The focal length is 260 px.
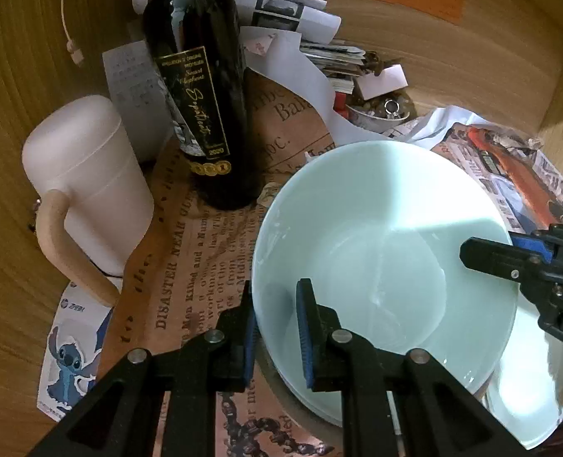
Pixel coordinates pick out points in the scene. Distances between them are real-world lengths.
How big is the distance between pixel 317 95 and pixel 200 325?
0.793ft

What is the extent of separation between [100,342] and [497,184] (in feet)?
1.68

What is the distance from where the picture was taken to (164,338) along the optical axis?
173 millimetres

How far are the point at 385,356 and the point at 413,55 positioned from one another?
423mm

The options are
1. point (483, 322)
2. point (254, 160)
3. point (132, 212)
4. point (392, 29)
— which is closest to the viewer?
point (483, 322)

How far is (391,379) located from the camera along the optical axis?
62mm

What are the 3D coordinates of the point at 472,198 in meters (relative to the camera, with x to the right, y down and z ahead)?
(0.113, -0.017, 0.120)

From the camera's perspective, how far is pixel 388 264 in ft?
0.48

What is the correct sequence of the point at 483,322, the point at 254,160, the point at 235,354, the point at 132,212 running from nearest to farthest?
the point at 235,354 < the point at 483,322 < the point at 132,212 < the point at 254,160

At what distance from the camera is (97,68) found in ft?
0.50

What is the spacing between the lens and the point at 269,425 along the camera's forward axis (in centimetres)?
12.7

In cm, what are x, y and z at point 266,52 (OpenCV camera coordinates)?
(-1.3, -15.7, 18.9)

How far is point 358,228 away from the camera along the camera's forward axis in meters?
0.15

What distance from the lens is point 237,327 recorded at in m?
0.09

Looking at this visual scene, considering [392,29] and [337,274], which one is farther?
[392,29]

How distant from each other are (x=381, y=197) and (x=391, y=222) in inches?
0.76

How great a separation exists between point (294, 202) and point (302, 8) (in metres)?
0.20

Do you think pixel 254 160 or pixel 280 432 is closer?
pixel 280 432

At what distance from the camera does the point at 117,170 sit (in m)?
0.14

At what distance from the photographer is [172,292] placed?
0.20m

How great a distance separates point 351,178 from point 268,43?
0.15 m

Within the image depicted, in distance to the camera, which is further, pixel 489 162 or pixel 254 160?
pixel 489 162

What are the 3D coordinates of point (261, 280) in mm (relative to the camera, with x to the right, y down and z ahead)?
(-8, 21, 103)
